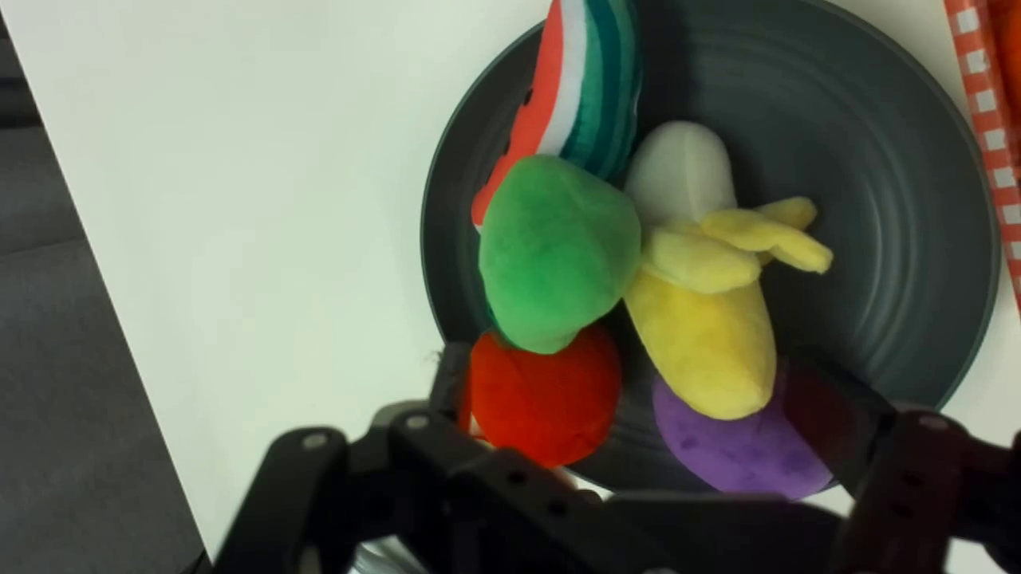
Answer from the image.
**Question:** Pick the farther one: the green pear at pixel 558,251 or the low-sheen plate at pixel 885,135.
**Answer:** The low-sheen plate.

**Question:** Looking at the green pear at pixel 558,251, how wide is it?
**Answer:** 2.3 in.

